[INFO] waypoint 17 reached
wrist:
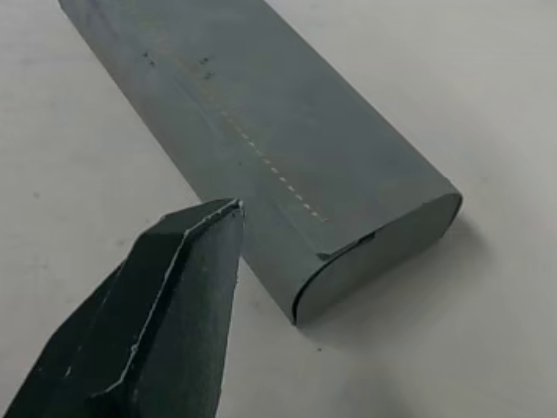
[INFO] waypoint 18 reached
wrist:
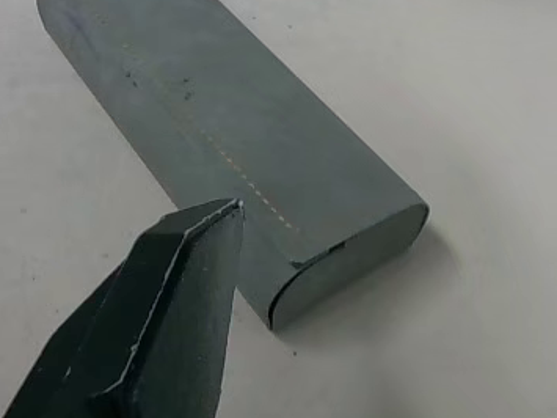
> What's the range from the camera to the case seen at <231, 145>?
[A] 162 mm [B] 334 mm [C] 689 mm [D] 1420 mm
[A]
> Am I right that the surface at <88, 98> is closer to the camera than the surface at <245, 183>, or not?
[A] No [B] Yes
[A]
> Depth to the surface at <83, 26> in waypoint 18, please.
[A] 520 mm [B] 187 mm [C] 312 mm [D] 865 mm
[B]
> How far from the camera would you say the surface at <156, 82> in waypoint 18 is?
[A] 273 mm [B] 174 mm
[B]
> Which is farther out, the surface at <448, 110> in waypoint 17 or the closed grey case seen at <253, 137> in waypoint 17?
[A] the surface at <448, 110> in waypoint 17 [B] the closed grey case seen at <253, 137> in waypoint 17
[A]
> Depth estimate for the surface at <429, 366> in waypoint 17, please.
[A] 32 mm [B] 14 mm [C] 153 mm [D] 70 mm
[C]
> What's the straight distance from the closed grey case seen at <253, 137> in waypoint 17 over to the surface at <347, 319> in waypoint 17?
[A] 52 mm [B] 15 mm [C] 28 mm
[A]
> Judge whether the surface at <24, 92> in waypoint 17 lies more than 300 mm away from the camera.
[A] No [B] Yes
[A]
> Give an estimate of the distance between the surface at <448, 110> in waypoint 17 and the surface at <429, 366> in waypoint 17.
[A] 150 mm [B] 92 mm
[B]
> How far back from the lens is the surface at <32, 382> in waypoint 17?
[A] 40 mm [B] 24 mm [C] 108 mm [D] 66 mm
[D]
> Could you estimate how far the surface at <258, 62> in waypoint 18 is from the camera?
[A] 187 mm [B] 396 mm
[A]
